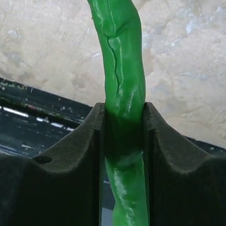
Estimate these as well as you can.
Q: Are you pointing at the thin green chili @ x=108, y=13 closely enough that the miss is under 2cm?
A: no
